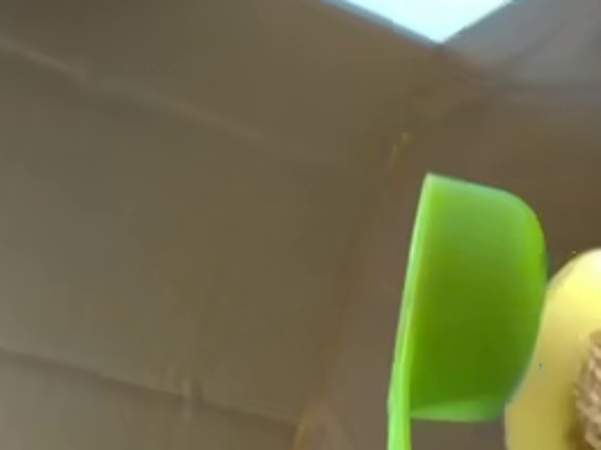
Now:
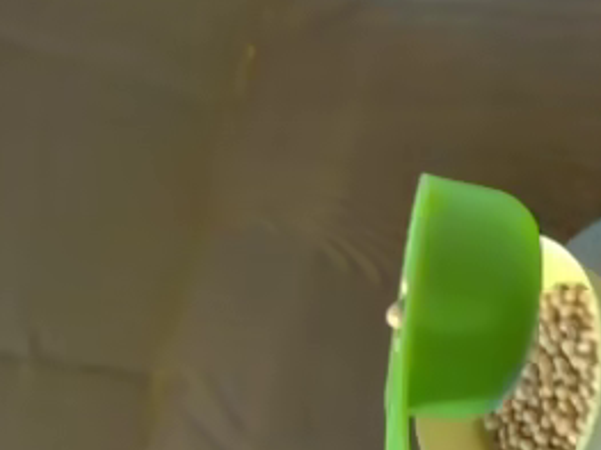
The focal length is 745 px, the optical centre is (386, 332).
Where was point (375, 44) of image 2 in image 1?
[507, 122]
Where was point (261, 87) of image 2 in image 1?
[409, 168]
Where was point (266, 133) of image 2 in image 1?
[410, 206]
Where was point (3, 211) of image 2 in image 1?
[183, 271]
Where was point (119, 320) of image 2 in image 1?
[272, 374]
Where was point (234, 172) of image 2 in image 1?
[381, 242]
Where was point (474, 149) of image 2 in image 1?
[584, 204]
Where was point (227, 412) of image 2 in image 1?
out of view
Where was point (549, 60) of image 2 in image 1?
out of view
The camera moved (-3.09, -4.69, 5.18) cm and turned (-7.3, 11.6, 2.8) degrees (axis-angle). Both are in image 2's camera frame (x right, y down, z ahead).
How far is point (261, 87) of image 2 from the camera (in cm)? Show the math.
Same point in image 1: (409, 168)
Lens distortion: small
With the camera's turn undone = (409, 168) rotated by (7.3, -11.6, -2.8) degrees = (244, 64)
Disparity in y = 64 - 87 = -23 px
Pixels from centre = 64 - 332 = -268 px
Depth = (focal length * move down - pixels from centre * move ahead) / disparity = (745 * (-4.69) - (-268) * 5.18) / (-23) = (-3494.05 - (-1388.24)) / (-23) = -2105.81 / (-23) = 91.6 cm
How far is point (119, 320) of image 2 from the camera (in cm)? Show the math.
Same point in image 1: (272, 374)
Lens distortion: small
With the camera's turn undone = (272, 374) rotated by (7.3, -11.6, -2.8) degrees = (110, 288)
Disparity in y = 288 - 320 = -32 px
Pixels from centre = 288 - 332 = -44 px
Depth = (focal length * move down - pixels from centre * move ahead) / disparity = (745 * (-4.69) - (-44) * 5.18) / (-32) = (-3494.05 - (-227.92)) / (-32) = -3266.13 / (-32) = 102.1 cm
